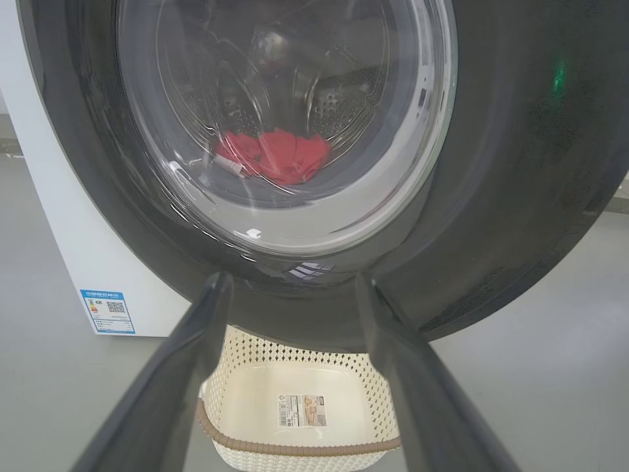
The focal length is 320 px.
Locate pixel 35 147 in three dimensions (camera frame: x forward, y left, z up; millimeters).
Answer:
(363, 340, 108)

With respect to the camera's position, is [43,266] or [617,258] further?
[617,258]

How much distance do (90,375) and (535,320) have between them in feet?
3.284

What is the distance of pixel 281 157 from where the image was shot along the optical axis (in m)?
0.461

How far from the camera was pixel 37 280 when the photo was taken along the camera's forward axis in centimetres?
67.3

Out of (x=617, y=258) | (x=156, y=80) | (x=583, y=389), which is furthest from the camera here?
(x=617, y=258)

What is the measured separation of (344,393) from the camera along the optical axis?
1.853 feet

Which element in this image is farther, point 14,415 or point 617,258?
point 617,258

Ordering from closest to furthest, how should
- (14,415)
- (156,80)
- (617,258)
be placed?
(156,80) < (14,415) < (617,258)

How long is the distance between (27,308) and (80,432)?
332mm

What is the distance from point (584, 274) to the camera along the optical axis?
102.3cm

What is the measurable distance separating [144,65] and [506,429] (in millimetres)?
787

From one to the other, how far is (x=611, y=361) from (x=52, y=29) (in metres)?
1.145

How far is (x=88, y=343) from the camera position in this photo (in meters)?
0.569

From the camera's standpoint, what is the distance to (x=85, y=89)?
1.027 feet

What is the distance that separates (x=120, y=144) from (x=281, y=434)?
1.554 ft

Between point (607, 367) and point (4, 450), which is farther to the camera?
point (607, 367)

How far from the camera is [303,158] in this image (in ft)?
1.503

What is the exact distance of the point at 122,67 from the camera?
33.7cm

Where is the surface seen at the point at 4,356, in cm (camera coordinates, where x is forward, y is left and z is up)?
(51.7, 56.7, -22.0)

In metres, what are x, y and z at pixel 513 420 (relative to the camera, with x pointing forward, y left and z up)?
(0.580, -0.369, -0.342)

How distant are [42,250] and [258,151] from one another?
69.8 centimetres

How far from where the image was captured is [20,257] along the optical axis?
72.3cm
